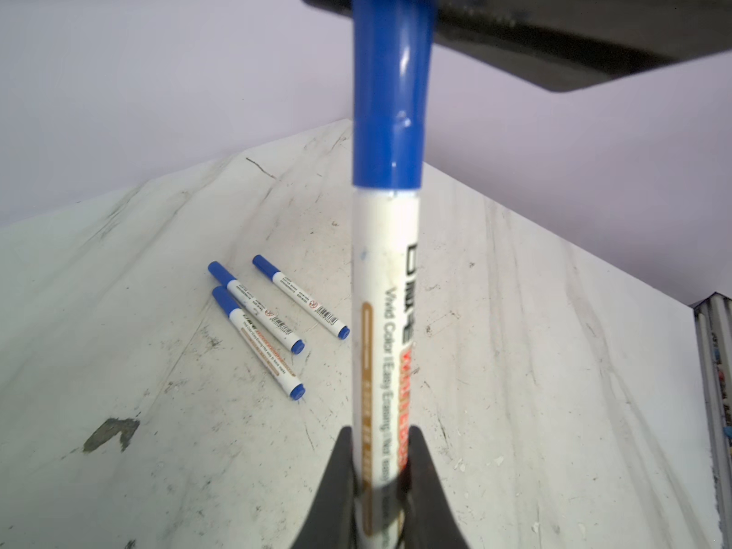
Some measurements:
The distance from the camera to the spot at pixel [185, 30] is 38.5 centimetres.
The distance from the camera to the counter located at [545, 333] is 36.9 centimetres.
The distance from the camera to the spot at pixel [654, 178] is 45.2 centimetres.
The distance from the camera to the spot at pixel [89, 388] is 25.9 centimetres.
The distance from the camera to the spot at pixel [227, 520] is 21.8 centimetres.
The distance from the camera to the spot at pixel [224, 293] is 32.5 centimetres.
